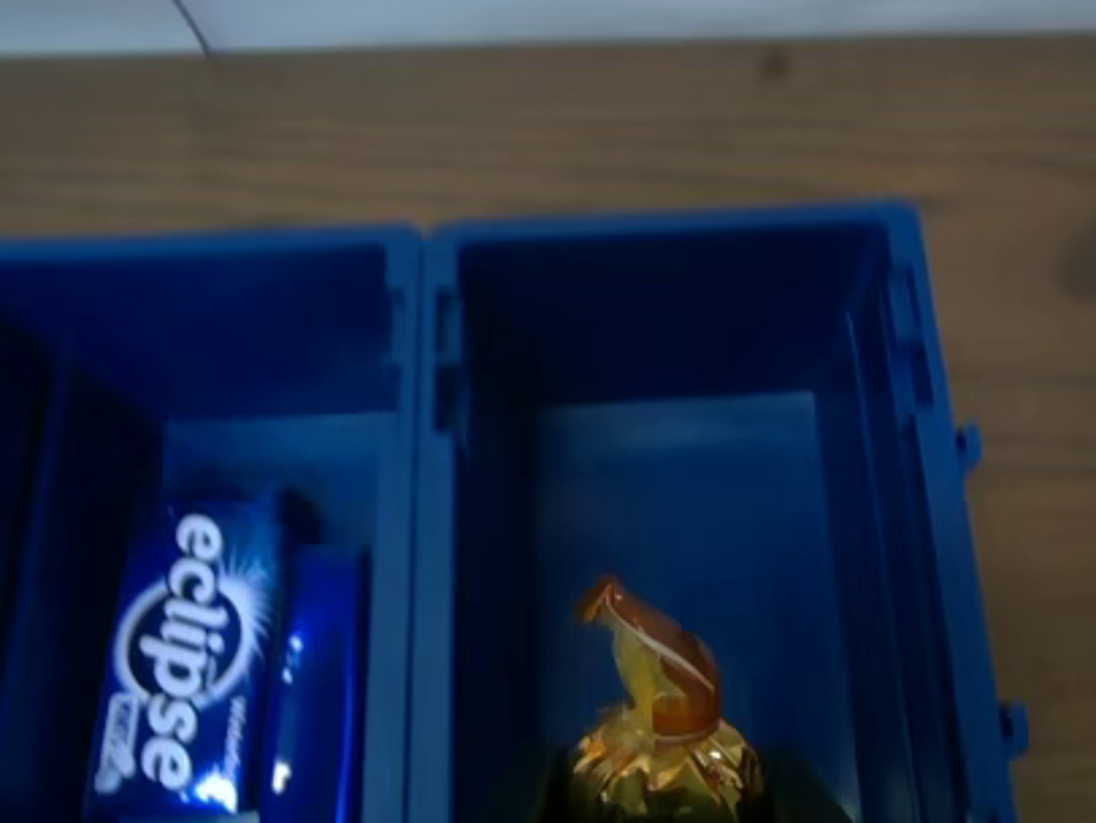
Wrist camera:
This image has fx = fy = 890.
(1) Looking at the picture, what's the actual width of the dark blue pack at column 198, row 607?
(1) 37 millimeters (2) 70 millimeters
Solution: (1)
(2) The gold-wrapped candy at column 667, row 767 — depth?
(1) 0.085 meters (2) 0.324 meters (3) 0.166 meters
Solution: (1)
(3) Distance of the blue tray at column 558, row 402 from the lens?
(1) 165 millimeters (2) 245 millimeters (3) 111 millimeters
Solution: (2)
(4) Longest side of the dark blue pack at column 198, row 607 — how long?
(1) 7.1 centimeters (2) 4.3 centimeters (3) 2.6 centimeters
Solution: (1)
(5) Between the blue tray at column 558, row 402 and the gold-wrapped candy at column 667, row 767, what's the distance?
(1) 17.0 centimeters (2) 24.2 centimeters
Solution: (1)
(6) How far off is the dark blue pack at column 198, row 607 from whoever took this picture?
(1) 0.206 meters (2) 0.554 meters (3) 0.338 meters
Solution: (1)
